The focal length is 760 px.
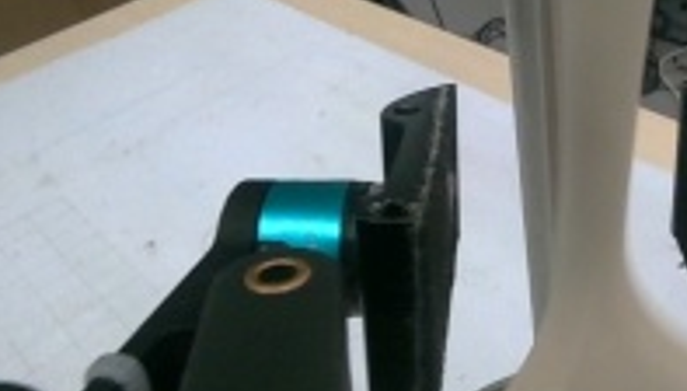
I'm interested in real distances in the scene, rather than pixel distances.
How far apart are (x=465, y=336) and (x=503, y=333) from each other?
20 mm

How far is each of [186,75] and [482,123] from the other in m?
0.274

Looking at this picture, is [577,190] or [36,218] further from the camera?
[36,218]

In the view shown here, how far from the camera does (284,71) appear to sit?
0.645m

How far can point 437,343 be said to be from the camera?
0.087 m

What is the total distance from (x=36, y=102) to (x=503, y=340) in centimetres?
46.8

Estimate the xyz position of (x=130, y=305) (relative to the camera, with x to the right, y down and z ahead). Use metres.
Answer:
(-0.118, 0.061, 0.472)

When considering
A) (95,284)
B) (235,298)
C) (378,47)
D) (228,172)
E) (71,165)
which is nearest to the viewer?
(235,298)

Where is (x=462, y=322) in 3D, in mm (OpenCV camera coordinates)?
(63, 67, 404)

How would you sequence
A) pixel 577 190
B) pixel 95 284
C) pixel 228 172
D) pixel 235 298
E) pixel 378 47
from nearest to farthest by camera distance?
pixel 235 298 → pixel 577 190 → pixel 95 284 → pixel 228 172 → pixel 378 47

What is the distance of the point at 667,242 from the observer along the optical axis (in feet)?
1.355

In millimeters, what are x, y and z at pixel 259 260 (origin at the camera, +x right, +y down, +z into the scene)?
(-8, 6, 77)

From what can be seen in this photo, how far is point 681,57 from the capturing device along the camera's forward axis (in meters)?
1.634

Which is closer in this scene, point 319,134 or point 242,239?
point 242,239

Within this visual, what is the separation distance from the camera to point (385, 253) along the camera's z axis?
7.9 centimetres

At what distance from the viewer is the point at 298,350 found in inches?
2.53

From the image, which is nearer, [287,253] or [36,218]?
[287,253]

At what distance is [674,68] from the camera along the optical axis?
1612mm

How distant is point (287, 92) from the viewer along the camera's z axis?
61.8 cm

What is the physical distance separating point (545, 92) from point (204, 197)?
1.491 ft

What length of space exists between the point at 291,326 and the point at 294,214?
2.1cm

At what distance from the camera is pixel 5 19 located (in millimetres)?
2012
